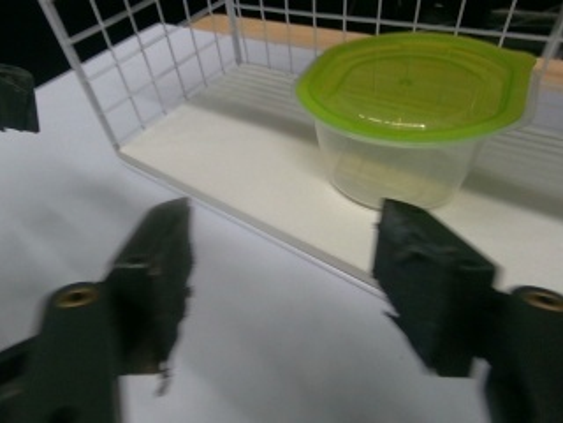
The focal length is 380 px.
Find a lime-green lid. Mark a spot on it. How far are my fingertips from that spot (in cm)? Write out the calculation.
Where the fingertips would meet: pixel (275, 233), depth ≈ 11.2 cm
Lime-green lid: pixel (416, 87), depth ≈ 18.9 cm
Ahead = object depth - fingertip depth = 18.9 - 11.2 = 7.7 cm
Right of the fingertips ≈ 7.6 cm
Down from the fingertips ≈ -6.8 cm
Straight-line distance = sqrt(ahead^2 + right^2 + down^2) = sqrt(7.7^2 + 7.6^2 + (-6.8)^2) = 12.8 cm
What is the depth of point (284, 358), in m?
0.178
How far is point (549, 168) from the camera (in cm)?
21.5
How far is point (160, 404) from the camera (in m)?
0.172
